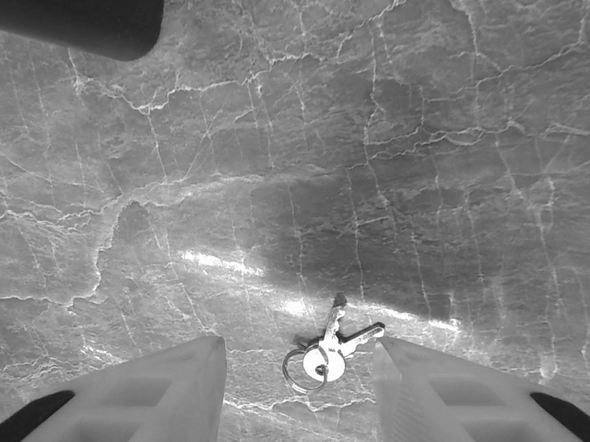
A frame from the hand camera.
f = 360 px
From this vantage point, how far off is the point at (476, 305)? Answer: 0.107 meters
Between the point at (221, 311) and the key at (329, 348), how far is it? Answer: 0.040 meters
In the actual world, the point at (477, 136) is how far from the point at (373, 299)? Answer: 0.057 meters
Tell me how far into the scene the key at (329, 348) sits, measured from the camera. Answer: 0.121 meters
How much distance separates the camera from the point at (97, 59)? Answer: 0.116 meters
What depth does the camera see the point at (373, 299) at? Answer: 0.114 meters
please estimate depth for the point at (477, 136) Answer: 0.096 meters
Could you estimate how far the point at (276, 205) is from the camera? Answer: 0.114 meters
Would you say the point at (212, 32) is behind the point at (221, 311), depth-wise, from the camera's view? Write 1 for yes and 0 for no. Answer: 0
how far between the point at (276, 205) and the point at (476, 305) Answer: 0.068 meters
